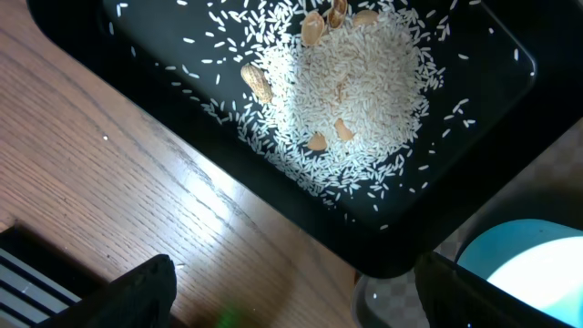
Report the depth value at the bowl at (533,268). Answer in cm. 23.5 centimetres
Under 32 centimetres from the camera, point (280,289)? yes
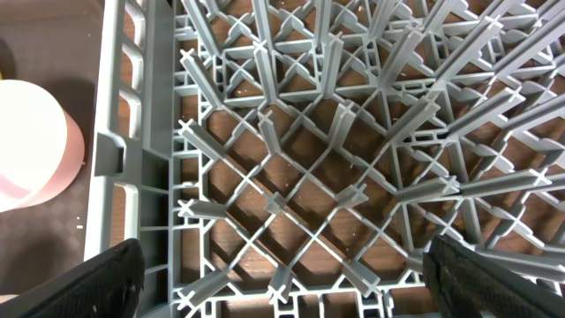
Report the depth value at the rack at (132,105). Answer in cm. 22.6 centimetres
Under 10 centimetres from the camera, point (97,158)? no
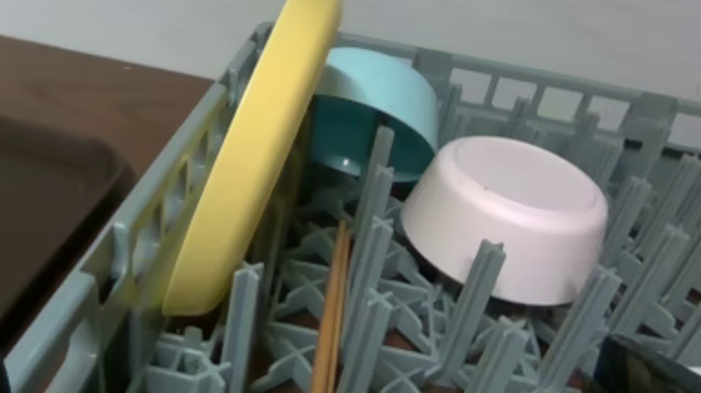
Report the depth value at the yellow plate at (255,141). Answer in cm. 22.4 centimetres
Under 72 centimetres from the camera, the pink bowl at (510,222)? yes
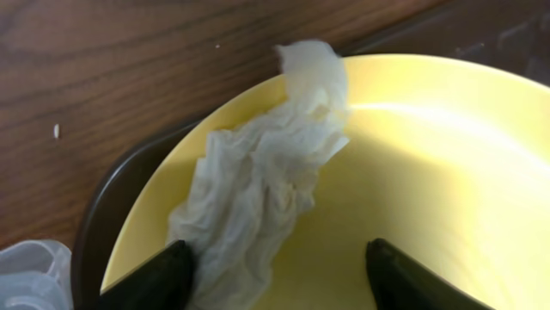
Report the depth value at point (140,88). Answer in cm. 13.9 centimetres
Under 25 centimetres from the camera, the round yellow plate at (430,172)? yes
